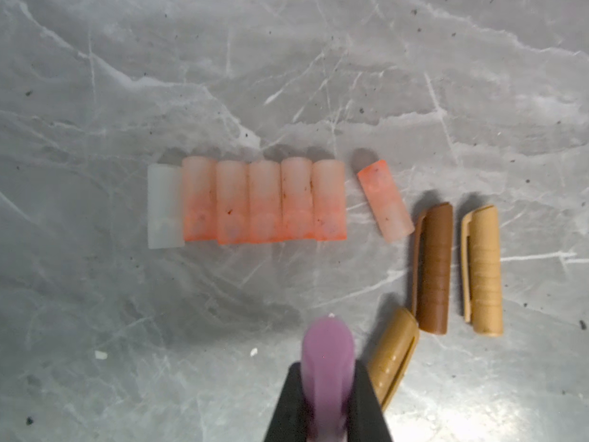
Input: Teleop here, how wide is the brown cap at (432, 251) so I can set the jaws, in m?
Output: 0.018 m.
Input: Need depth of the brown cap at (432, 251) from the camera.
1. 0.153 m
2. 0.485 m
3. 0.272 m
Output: 1.
